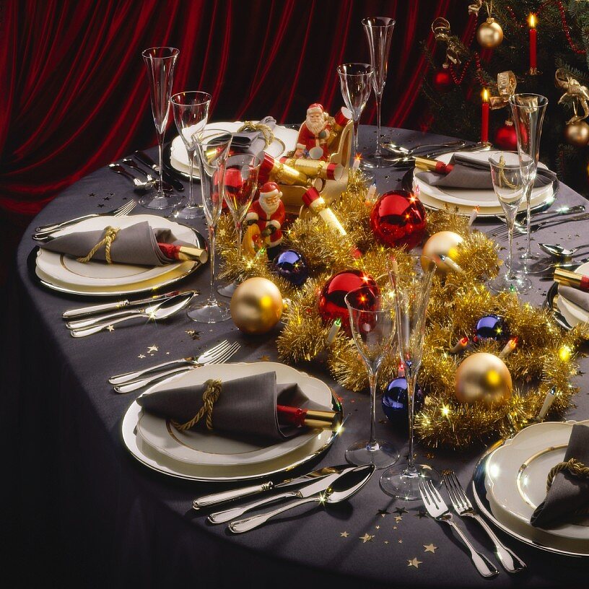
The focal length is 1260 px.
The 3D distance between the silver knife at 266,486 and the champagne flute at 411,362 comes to 0.22 meters.
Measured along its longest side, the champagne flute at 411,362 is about 0.27 meters.
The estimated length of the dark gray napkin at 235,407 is 0.22 meters.
